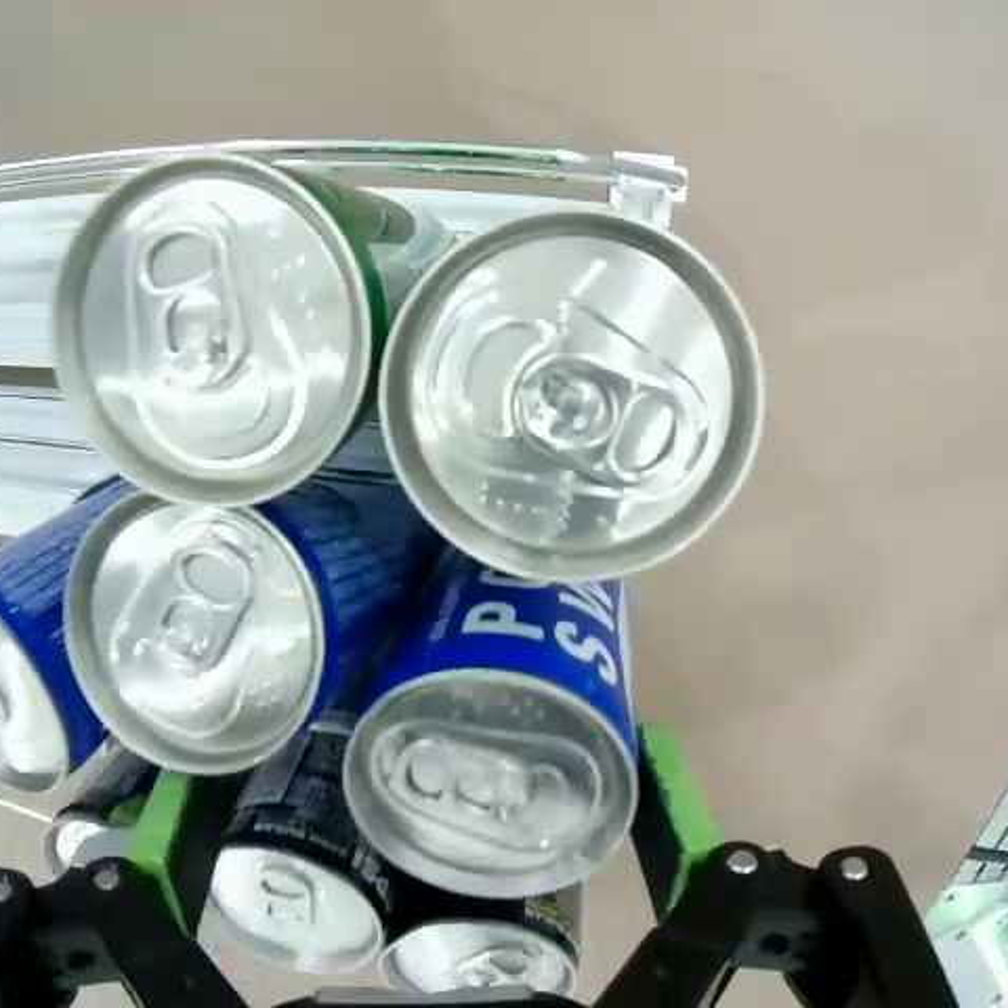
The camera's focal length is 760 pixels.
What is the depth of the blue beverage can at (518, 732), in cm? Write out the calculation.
Real size ≈ 4.8 cm
Opposite edges: (368, 707), (635, 752)
Size in the image = √((635 − 368)² + (752 − 707)²) = 271 px
Distance from the camera = focal length × real size / size in the image = 760 × 4.8 / 271 = 13.5 cm
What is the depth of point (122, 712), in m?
0.132
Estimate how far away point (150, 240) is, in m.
0.100
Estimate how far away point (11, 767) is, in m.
0.145
